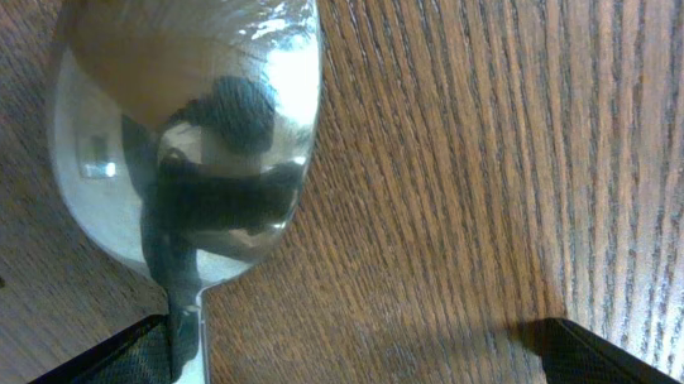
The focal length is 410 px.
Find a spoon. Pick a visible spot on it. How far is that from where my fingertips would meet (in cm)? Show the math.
Where the fingertips would meet: pixel (355, 338), depth ≈ 9.5 cm
Spoon: pixel (187, 81), depth ≈ 6.7 cm
Forward = object depth - fingertip depth = 6.7 - 9.5 = -2.8 cm
Right of the fingertips ≈ -2.8 cm
Down from the fingertips ≈ -5.2 cm
Straight-line distance = √(forward² + right² + down²) = √((-2.8)² + (-2.8)² + (-5.2)²) = 6.5 cm
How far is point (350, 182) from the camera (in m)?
0.080
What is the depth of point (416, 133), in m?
0.075
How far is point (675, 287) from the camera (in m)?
0.087
